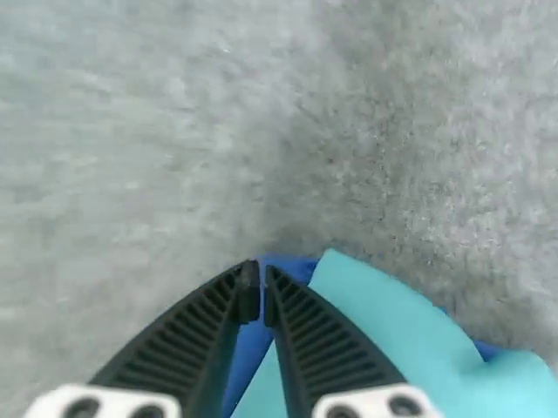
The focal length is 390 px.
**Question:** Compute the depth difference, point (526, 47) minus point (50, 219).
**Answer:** 26 mm

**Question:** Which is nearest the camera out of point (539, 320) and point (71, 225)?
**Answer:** point (71, 225)

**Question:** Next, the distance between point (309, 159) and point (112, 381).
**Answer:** 115 mm

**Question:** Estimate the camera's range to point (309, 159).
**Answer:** 169 mm

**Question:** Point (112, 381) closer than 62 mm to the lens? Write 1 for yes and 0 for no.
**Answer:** 0

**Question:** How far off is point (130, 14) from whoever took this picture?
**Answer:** 153 mm

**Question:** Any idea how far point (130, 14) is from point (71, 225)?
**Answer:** 85 mm

